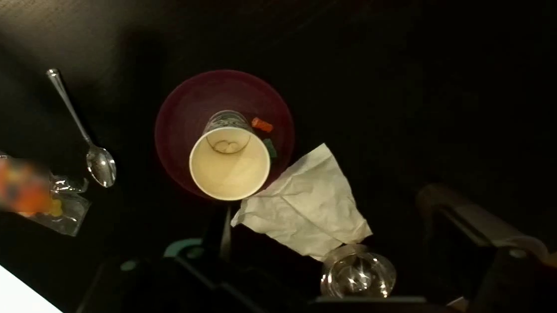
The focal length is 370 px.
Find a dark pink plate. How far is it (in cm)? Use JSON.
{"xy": [221, 90], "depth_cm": 46.9}
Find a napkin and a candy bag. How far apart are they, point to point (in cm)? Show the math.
Napkin: pixel (302, 210), depth ≈ 56.2 cm
Candy bag: pixel (28, 192), depth ≈ 50.3 cm
Offset across the image ≈ 38.6 cm
Depth offset = 56.2 - 50.3 = 5.9 cm
Distance = √(offset across the image² + depth offset²) = √(38.6² + 5.9²) = 39.0 cm
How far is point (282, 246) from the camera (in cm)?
59.6
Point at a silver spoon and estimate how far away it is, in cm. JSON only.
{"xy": [101, 165], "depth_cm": 49.7}
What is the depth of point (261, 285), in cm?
9.2
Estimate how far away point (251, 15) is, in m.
0.437
